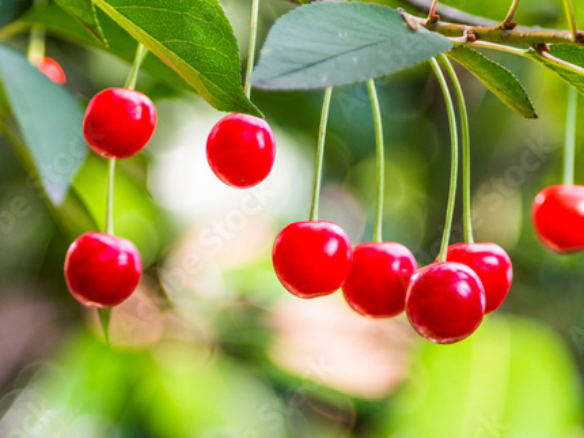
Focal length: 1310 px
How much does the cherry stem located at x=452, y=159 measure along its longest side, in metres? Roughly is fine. Around 0.05m
